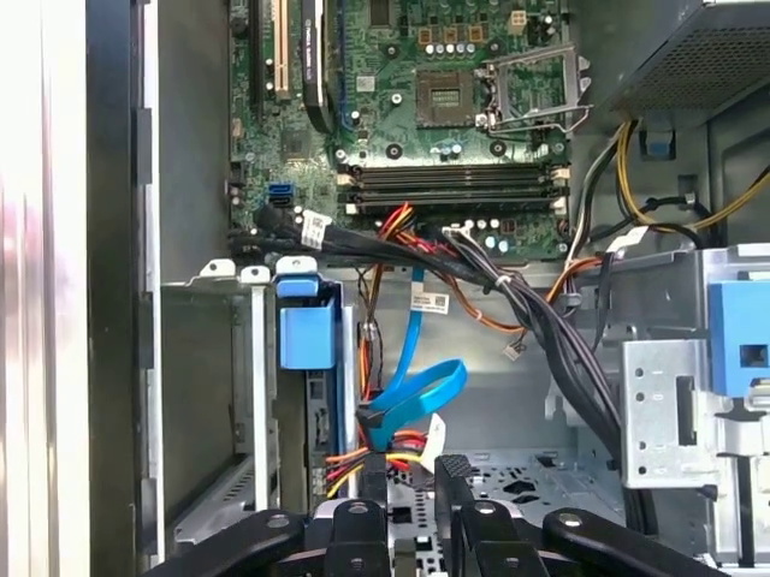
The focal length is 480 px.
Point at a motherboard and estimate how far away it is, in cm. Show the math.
Pixel: (373, 107)
Opposite edges: (232, 129), (571, 131)
Size in the image = √((571 - 232)² + (131 - 129)²) = 339 px
Physical size ≈ 23.8 cm
Depth = focal length × physical size / size in the image = 480 × 23.8 / 339 = 33.7 cm
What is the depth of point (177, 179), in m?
0.253
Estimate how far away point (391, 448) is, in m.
0.209
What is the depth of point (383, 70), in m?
0.347
